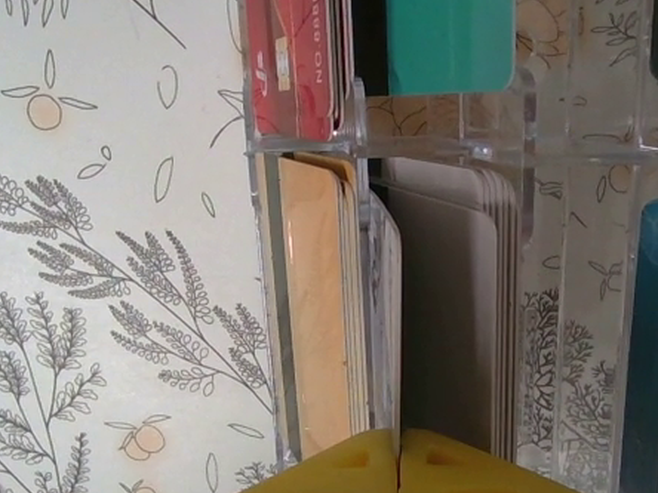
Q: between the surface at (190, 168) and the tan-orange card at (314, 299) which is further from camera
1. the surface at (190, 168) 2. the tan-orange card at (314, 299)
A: 1
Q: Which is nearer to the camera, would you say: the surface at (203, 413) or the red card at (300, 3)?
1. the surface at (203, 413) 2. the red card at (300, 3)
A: 2
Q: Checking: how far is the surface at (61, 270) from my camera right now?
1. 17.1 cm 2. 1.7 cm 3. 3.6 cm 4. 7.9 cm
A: 1
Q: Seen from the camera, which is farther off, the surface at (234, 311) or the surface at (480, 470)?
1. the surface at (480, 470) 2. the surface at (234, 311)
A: 2
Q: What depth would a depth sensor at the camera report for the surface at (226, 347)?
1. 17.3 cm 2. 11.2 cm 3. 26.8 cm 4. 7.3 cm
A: 1
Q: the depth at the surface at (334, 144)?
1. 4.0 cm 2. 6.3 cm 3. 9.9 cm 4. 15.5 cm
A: 3
